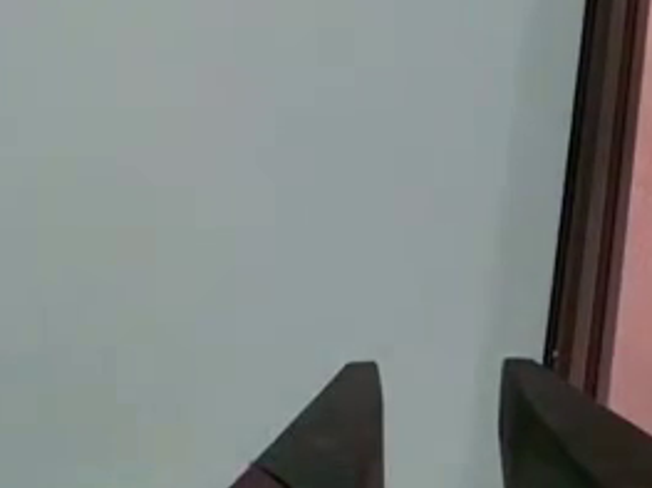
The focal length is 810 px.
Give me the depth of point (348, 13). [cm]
Its depth is about 29.2 cm.
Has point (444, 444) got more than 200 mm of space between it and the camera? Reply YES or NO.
YES.
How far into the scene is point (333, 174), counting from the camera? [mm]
281 mm from the camera.
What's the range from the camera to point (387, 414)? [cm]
Its depth is about 27.7 cm.
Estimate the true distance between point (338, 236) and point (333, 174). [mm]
Best guess: 22 mm.
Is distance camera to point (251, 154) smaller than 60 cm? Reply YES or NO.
YES.
